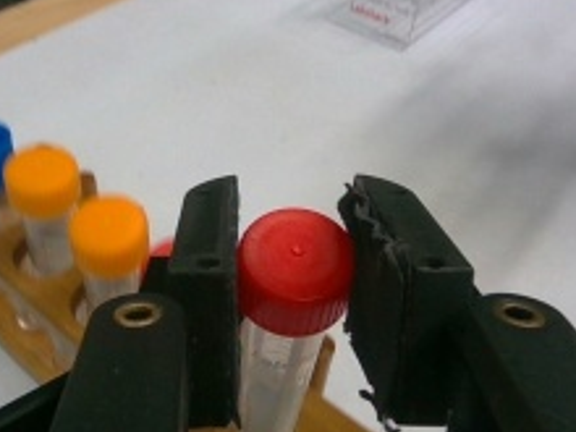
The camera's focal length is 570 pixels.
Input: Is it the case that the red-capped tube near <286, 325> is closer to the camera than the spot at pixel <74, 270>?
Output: yes
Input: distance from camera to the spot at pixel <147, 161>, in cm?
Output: ~35.0 centimetres
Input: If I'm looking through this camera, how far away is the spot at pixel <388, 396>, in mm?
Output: ~80 millimetres
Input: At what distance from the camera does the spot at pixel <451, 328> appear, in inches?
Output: ~3.0 inches
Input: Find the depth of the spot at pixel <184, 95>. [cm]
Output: ~40.1 centimetres
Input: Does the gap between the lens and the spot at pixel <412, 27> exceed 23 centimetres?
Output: yes
